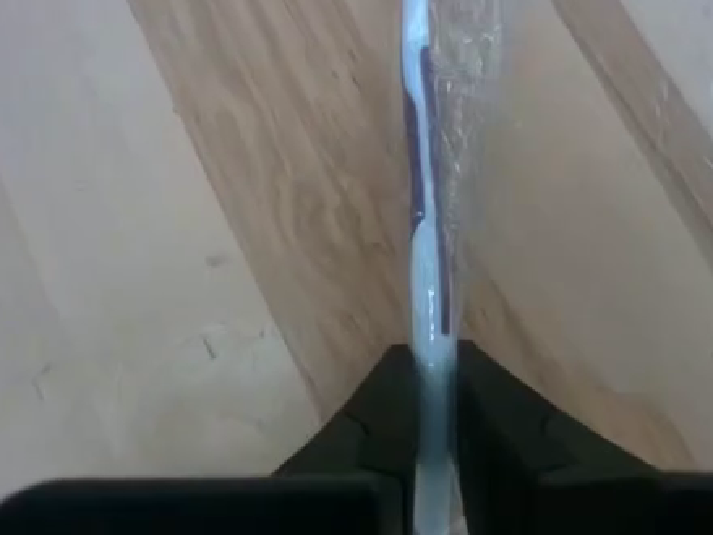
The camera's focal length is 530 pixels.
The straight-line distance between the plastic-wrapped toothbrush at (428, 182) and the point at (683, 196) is five centimetres.
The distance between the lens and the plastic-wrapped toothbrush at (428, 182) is ten centimetres.
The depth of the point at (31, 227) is eleven centimetres.
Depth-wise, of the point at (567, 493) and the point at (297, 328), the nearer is the point at (567, 493).
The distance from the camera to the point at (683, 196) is ten centimetres.
